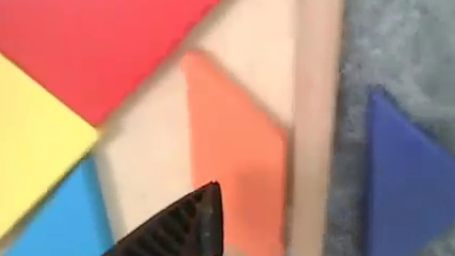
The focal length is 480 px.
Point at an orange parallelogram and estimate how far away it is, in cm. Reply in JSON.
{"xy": [236, 176], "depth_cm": 14.6}
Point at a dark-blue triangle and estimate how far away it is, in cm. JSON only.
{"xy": [407, 184], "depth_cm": 14.7}
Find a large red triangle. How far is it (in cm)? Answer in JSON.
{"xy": [92, 5], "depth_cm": 12.4}
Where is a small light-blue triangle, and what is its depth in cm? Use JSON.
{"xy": [65, 225], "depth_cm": 15.3}
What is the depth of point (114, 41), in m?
0.127
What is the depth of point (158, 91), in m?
0.139
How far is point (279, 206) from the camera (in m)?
0.149
